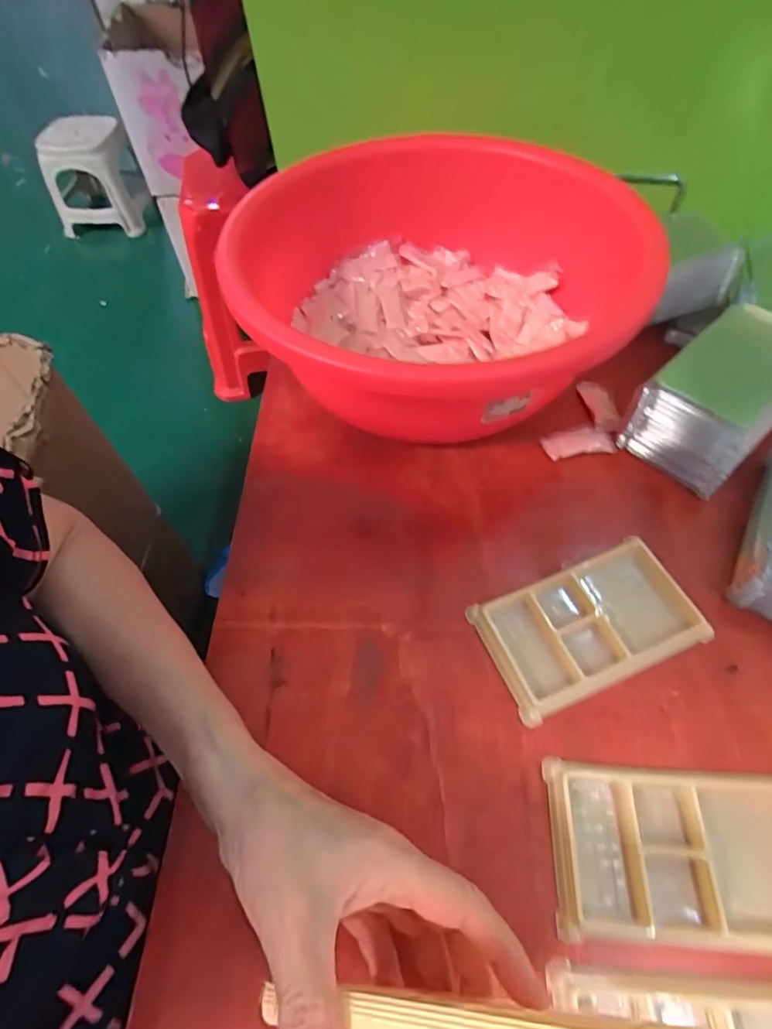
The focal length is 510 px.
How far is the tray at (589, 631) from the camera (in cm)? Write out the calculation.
Endpoints: (496, 669), (676, 582)
True size ≈ 12.9 cm
Size in pixels = sqrt((676 - 496)^2 + (669 - 582)^2) = 200 px
Distance from the camera = focal length * true size / size in pixels = 510 * 12.9 / 200 = 32.9 cm
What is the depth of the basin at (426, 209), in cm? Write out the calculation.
Endpoints: (215, 270), (669, 270)
True size ≈ 37.0 cm
Size in pixels = 669 - 215 = 454 px
Distance from the camera = focal length * true size / size in pixels = 510 * 37.0 / 454 = 41.6 cm
